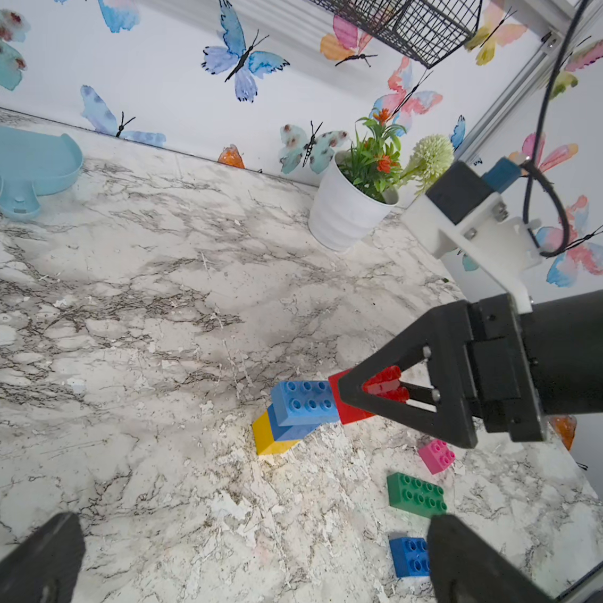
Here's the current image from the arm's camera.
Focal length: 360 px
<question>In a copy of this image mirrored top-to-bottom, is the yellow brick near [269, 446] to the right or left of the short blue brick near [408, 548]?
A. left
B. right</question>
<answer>A. left</answer>
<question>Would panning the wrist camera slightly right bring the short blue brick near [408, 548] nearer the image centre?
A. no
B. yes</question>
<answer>B. yes</answer>
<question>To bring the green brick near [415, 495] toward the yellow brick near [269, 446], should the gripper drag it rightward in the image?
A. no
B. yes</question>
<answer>A. no</answer>
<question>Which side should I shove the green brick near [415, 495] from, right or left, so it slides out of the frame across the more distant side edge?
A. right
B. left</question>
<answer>A. right</answer>
